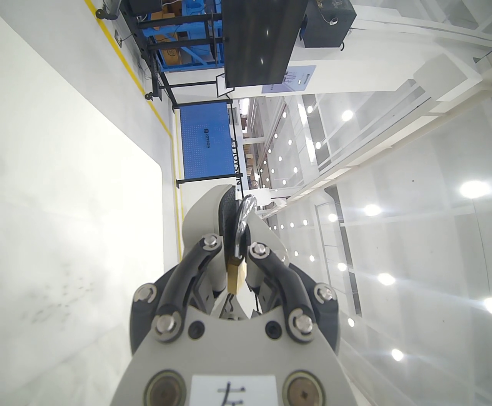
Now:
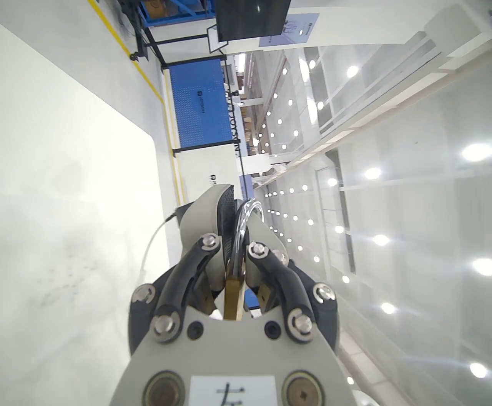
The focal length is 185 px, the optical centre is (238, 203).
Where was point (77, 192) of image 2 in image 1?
[84, 210]
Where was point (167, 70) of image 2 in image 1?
[178, 110]
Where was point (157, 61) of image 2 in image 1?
[169, 101]
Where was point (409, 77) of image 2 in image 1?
[402, 121]
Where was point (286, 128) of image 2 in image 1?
[286, 165]
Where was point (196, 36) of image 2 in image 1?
[206, 82]
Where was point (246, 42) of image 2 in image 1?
[250, 89]
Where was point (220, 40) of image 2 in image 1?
[227, 86]
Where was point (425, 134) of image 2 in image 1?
[421, 172]
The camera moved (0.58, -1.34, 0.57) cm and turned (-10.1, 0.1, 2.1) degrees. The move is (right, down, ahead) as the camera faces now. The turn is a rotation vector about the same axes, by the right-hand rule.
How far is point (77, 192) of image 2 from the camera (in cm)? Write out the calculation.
Match in image 1: (84, 210)
Lens distortion: too large to triangulate
Depth by eye ≈ 28.7 cm
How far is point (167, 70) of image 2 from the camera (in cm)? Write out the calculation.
Match in image 1: (178, 110)
Lens distortion: small
Corrected for the turn = (178, 110) rotated by (10.1, -0.1, -2.1) degrees = (166, 67)
Parallax in y = 67 - 70 = -3 px, too small to triangulate
Depth by eye ≈ 312.0 cm
